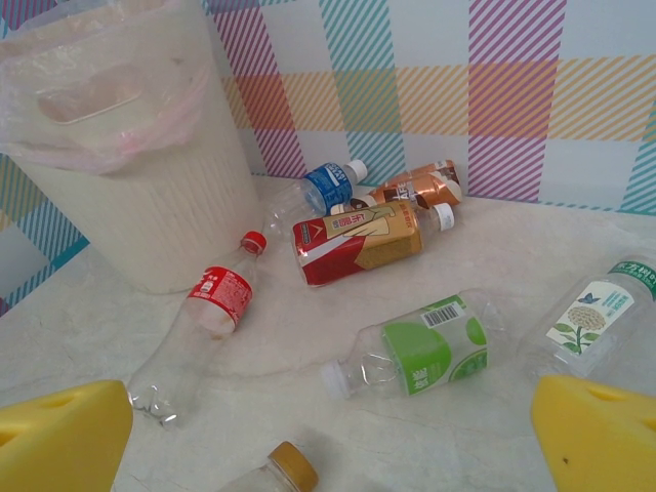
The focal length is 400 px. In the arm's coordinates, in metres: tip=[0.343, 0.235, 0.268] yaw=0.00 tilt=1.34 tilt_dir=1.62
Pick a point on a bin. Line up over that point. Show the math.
Bin: pixel (154, 205)
Spot straight below the gripper: below the picture
Error right in the picture ≈ -0.214 m
Error up in the picture ≈ 0.309 m
Picture right, in the arm's axes = (cos(yaw), sin(yaw)) = (cos(0.00), sin(0.00)) = (1.000, 0.000)
Picture up, in the arm's axes = (-sin(yaw), cos(yaw)) = (0.000, 1.000)
Move = error right × picture right + error up × picture up = -0.214 × (1.000, 0.000) + 0.309 × (0.000, 1.000) = (-0.214, 0.309) m
Target = tip + move = (0.343, 0.235) + (-0.214, 0.309) = (0.129, 0.544) m
Length of the move = √((-0.214)² + 0.309²) = 0.376 m
Lined up already (within 0.02 m)? 0.376 ≥ 0.02, so no
